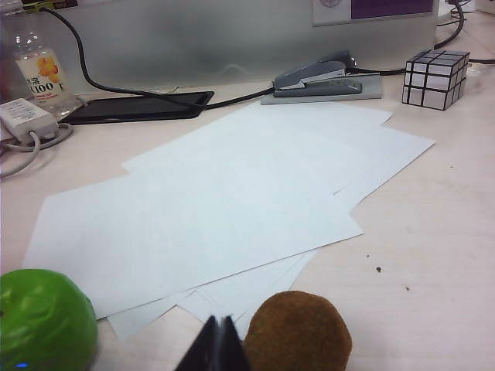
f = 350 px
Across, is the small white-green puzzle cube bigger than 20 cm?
no
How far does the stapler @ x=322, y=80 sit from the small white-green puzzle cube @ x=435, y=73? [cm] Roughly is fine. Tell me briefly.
As the crow flies, the small white-green puzzle cube @ x=435, y=73 to the stapler @ x=322, y=80 is 16 cm.
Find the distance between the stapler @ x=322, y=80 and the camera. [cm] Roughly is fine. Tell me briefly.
The camera is separated from the stapler @ x=322, y=80 by 54 cm.
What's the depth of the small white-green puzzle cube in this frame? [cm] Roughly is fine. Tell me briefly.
The z-distance from the camera to the small white-green puzzle cube is 44 cm.
